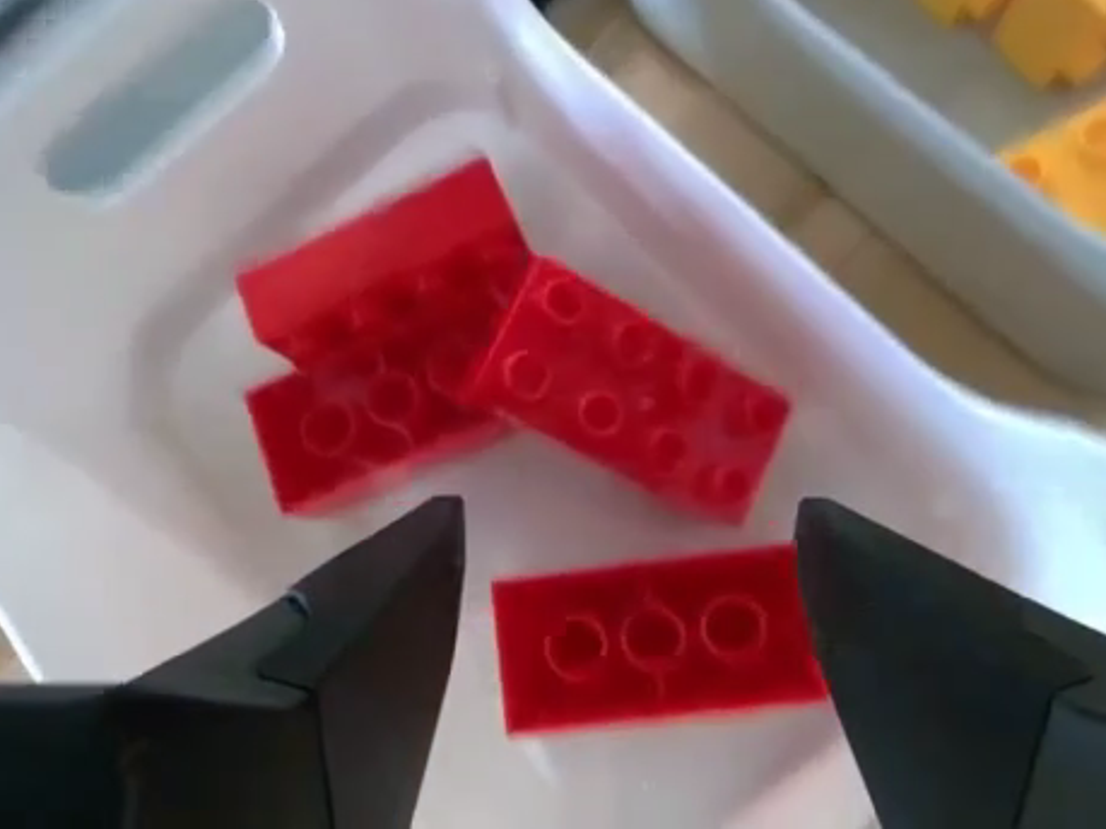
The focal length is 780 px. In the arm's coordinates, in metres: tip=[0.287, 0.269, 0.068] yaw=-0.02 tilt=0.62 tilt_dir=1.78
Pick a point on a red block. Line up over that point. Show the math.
Red block: pixel (671, 637)
Spot straight below the gripper: (663, 558)
Error right in the image ≈ 0.001 m
Error up in the image ≈ -0.015 m
Image right, in the arm's axes = (cos(yaw), sin(yaw)) = (cos(-0.02), sin(-0.02)) = (1.000, -0.020)
Image up, in the arm's axes = (-sin(yaw), cos(yaw)) = (0.020, 1.000)
Move = error right · image right + error up · image up = 0.001 · (1.000, -0.020) + (-0.015) · (0.020, 1.000) = (0.001, -0.015) m
Target = tip + move = (0.287, 0.269) + (0.001, -0.015) = (0.288, 0.254) m
Length of the move = √(0.001² + (-0.015)²) = 0.015 m
Lined up before the move (within 0.02 m)? 0.015 < 0.02, so yes
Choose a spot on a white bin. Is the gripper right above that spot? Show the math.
White bin: pixel (49, 357)
Spot straight below the gripper: (663, 558)
Error right in the image ≈ -0.140 m
Error up in the image ≈ 0.046 m
Image right, in the arm's axes = (cos(yaw), sin(yaw)) = (cos(-0.02), sin(-0.02)) = (1.000, -0.020)
Image up, in the arm's axes = (-sin(yaw), cos(yaw)) = (0.020, 1.000)
Move = error right · image right + error up · image up = -0.140 · (1.000, -0.020) + 0.046 · (0.020, 1.000) = (-0.139, 0.049) m
Target = tip + move = (0.287, 0.269) + (-0.139, 0.049) = (0.148, 0.318) m
Length of the move = √((-0.139)² + 0.049²) = 0.147 m
Lined up (within 0.02 m)? 0.147 ≥ 0.02, so no
